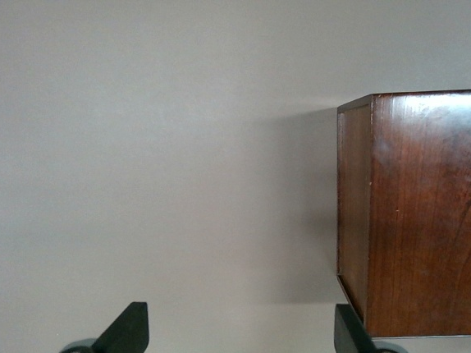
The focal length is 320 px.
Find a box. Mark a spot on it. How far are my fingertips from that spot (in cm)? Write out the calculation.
Where the fingertips would meet: pixel (241, 320), depth: about 16.4 cm
Box: pixel (439, 213), depth: about 42.3 cm
Ahead = object depth - fingertip depth = 42.3 - 16.4 = 25.9 cm
Right of the fingertips: about 24.9 cm
Down from the fingertips: about -4.6 cm
Distance = sqrt(ahead^2 + right^2 + down^2) = sqrt(25.9^2 + 24.9^2 + (-4.6)^2) = 36.2 cm
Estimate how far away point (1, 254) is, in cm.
68.5
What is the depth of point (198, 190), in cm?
64.6
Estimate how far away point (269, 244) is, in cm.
66.4
